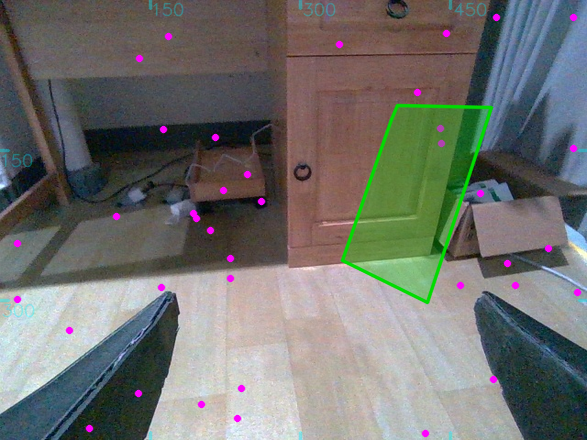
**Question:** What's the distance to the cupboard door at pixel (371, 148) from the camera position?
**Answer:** 34.0 inches

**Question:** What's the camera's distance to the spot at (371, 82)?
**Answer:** 31.0 inches

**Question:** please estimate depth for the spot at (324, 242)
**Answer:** 38.4 inches

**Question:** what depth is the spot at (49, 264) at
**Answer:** 40.7 inches

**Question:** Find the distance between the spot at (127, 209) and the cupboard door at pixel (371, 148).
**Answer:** 35.5 inches

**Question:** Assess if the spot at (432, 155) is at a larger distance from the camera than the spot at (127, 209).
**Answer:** no

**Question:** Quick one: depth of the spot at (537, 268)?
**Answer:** 38.3 inches

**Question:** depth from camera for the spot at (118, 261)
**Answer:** 41.1 inches

